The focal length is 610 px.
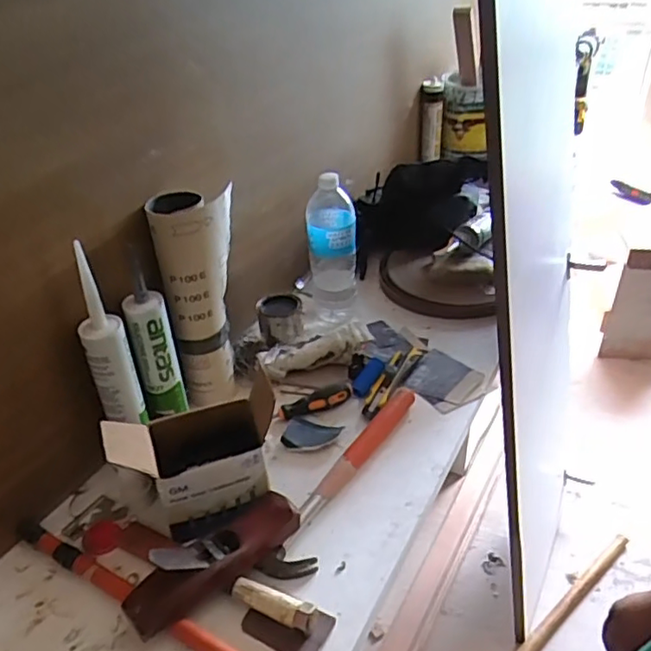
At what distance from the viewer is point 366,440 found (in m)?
0.804

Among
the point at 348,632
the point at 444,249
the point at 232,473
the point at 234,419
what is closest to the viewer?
the point at 348,632

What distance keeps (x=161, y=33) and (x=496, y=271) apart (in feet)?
2.217

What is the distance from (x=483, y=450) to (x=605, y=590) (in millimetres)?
451

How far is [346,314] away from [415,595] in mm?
755

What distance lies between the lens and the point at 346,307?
1.049m

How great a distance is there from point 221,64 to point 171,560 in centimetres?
63.0

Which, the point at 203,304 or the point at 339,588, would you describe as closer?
the point at 339,588

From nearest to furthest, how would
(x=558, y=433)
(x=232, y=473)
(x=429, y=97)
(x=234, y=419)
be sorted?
(x=232, y=473)
(x=234, y=419)
(x=429, y=97)
(x=558, y=433)

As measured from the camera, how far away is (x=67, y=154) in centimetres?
67.2

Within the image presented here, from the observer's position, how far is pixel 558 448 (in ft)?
6.136

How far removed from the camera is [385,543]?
27.00 inches

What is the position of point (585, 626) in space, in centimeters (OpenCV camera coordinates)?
(57.5, 66.4, 133.8)

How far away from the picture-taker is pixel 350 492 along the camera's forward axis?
738 mm

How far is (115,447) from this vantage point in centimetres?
63.1

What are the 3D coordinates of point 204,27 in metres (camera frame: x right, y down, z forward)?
(-0.156, -0.384, 0.779)

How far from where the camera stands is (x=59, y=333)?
2.197 ft

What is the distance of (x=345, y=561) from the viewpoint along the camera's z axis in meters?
0.670

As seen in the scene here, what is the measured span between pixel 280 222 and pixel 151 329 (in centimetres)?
37.9

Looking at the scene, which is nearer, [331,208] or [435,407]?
[435,407]

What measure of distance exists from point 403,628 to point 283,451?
78.5cm

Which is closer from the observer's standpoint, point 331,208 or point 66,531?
point 66,531

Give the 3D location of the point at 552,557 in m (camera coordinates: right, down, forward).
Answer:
(0.560, 0.572, 1.497)
